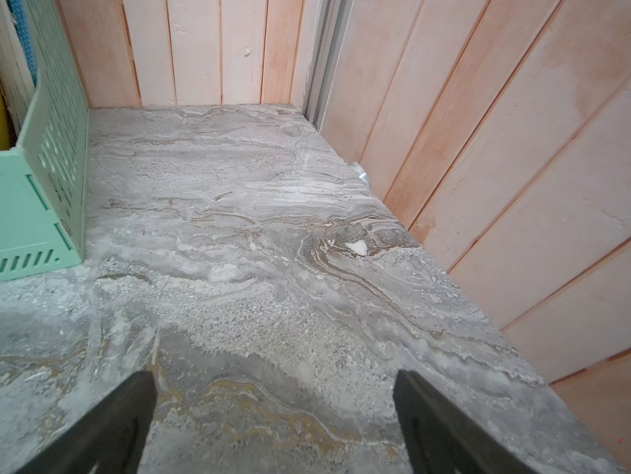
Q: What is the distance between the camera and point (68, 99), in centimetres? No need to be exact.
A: 23 cm.
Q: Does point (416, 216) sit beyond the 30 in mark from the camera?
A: No.
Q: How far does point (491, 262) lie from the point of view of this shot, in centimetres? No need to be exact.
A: 30 cm or so.
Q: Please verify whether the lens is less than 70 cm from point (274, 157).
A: Yes.
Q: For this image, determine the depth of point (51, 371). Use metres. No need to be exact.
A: 0.14 m or so.
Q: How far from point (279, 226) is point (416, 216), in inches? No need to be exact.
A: I'd say 8 in.
